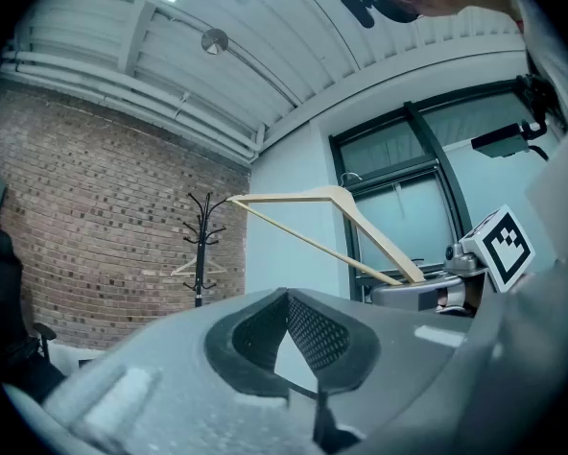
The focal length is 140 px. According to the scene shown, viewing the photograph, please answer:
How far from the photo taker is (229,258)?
1.511m

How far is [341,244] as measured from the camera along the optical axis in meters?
1.066

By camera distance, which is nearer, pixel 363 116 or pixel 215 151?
pixel 363 116

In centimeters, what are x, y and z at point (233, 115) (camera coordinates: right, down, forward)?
(-59.7, -131.2, 137.9)

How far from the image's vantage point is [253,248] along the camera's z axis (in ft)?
5.253

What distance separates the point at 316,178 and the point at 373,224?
624mm

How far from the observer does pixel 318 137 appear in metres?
1.210

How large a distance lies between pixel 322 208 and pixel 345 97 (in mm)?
1094

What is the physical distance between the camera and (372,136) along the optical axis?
3.814ft

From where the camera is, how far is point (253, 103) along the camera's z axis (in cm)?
125.6

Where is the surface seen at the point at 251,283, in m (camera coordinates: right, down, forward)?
(-0.352, 0.621, 1.527)

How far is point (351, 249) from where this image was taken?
112.4cm

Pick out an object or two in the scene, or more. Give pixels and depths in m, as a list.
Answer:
- rack (201, 249): 0.919 m

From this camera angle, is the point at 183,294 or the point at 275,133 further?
the point at 275,133

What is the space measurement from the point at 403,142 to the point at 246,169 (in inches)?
73.08

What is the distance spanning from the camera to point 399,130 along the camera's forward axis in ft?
3.235

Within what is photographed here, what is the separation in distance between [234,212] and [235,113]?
3.887 feet

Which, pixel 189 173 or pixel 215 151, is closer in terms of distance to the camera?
pixel 189 173
